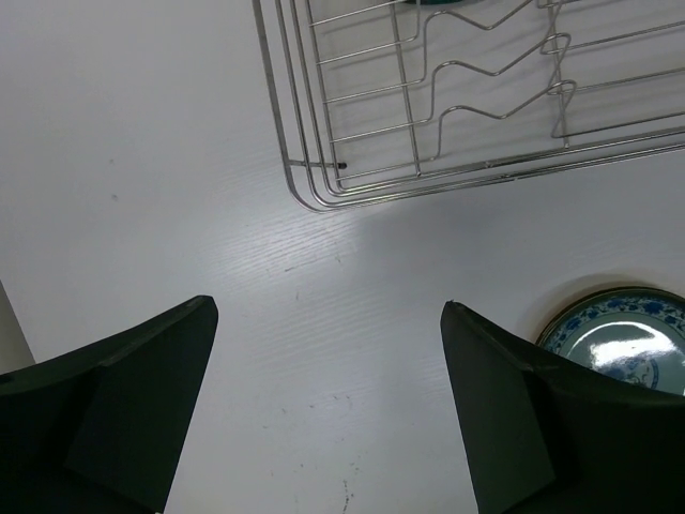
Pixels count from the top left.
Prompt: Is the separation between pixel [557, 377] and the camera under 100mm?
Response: yes

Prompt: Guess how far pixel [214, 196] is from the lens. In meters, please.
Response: 0.375m

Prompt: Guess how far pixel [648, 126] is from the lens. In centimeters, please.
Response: 31.7cm

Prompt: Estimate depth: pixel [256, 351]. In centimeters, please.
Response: 39.0cm

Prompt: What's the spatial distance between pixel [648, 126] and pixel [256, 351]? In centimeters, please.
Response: 37.1cm

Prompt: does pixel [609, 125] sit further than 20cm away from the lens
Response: yes

